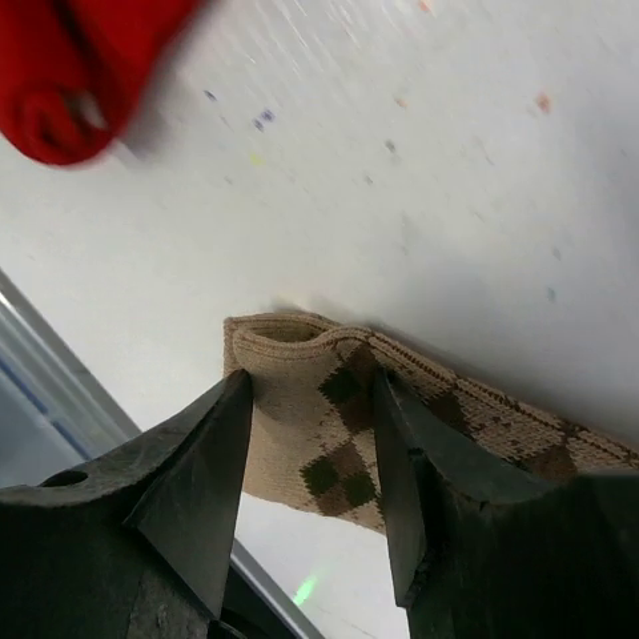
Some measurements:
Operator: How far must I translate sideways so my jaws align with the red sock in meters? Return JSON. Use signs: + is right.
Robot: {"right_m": -0.064}
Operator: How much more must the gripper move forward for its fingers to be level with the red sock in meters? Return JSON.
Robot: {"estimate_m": 0.039}
